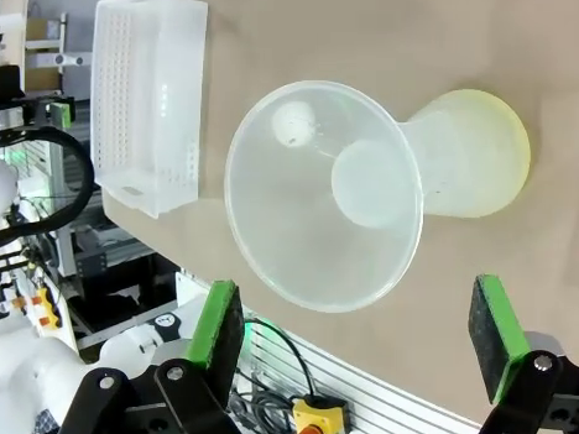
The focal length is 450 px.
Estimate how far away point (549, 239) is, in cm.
33.7
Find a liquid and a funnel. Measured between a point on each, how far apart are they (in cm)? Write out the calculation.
Liquid: at (490, 170), depth: about 29.8 cm
Funnel: at (325, 195), depth: about 23.8 cm
Offset across the image: about 11.3 cm
Depth offset = 29.8 - 23.8 = 6.0 cm
Distance = sqrt(offset across the image^2 + depth offset^2) = sqrt(11.3^2 + 6.0^2) = 12.8 cm
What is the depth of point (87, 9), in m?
2.604
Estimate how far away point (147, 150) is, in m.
0.674
